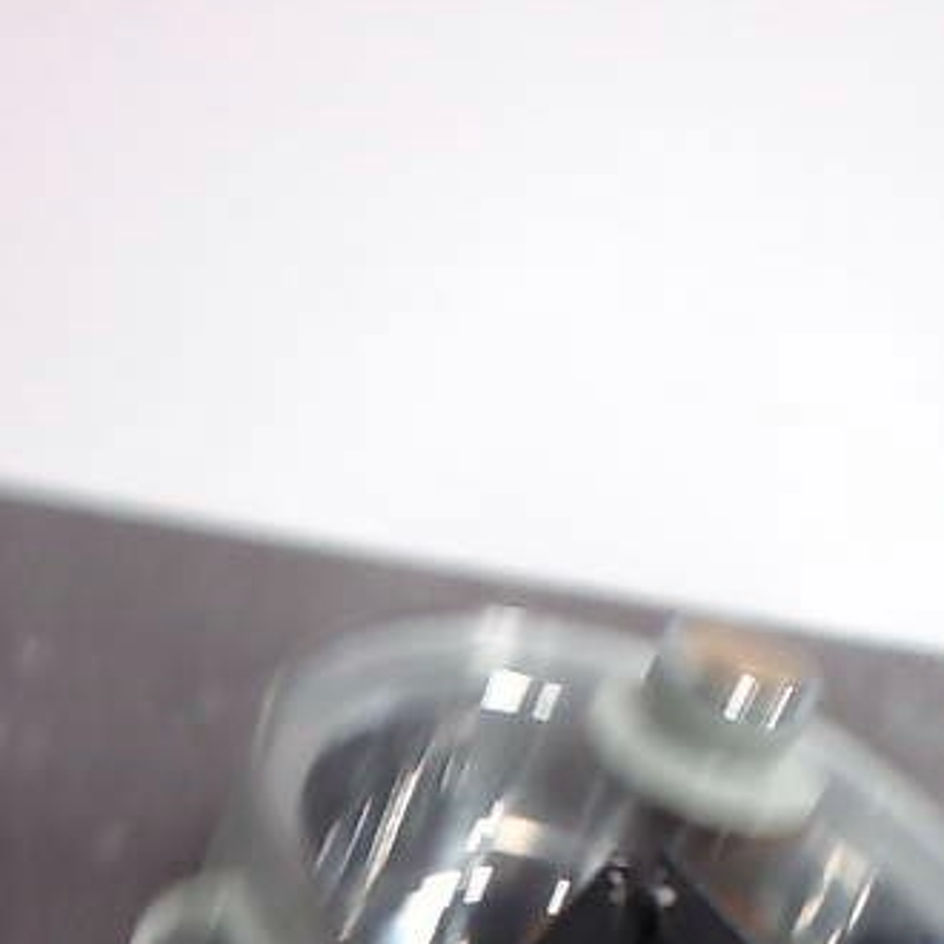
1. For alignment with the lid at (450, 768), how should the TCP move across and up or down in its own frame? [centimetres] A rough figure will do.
6 centimetres left / 11 centimetres down
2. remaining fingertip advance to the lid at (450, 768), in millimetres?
244 millimetres
